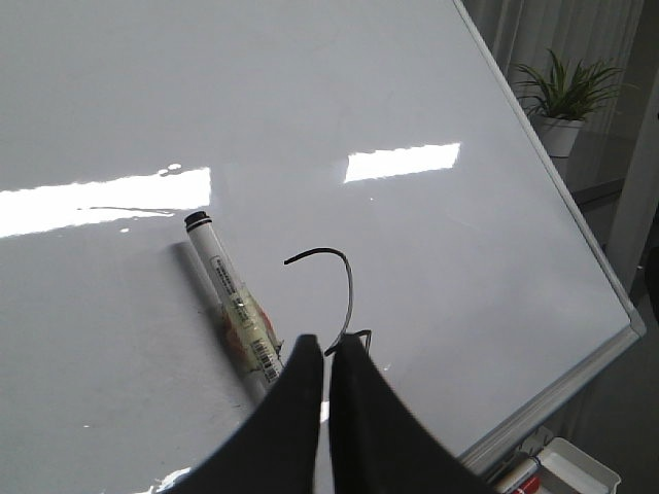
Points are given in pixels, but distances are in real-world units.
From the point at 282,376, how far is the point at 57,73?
282mm

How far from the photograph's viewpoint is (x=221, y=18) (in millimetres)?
398

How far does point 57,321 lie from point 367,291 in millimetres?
202

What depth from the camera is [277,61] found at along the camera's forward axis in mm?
417

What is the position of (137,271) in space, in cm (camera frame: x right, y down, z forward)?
(-10.6, 2.5, 28.0)

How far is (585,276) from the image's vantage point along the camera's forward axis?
577mm

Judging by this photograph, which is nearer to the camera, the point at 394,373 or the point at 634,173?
the point at 394,373

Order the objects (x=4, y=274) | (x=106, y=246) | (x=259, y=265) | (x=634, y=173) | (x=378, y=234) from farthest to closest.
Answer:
(x=634, y=173), (x=378, y=234), (x=259, y=265), (x=106, y=246), (x=4, y=274)

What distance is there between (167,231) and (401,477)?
0.854ft

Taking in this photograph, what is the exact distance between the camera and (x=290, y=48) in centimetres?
43.3

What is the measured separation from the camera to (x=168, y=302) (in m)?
0.283

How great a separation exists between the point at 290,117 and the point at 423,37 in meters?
0.262

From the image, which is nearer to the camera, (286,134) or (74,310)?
(74,310)

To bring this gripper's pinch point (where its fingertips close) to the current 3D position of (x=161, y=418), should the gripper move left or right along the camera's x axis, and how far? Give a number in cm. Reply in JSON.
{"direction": "left", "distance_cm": 8.4}

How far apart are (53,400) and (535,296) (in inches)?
16.68

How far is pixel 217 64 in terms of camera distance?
14.82 inches

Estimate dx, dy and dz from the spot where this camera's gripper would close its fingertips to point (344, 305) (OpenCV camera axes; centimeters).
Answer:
(1.0, 2.2, 23.9)

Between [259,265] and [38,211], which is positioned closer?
[38,211]

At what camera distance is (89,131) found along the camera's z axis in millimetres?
296

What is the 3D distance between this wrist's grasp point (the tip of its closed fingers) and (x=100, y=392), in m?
0.176

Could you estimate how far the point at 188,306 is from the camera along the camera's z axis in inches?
11.39

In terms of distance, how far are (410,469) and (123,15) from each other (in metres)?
0.359

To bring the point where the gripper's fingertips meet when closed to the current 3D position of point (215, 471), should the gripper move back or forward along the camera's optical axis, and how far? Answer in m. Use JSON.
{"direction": "back", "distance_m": 0.053}

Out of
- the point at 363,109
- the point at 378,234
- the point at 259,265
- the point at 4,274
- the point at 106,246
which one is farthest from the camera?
the point at 363,109

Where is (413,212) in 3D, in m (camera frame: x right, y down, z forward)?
(0.073, -0.012, 0.442)

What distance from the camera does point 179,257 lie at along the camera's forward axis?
298mm

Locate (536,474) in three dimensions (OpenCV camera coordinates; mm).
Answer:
(227, 272, 562)
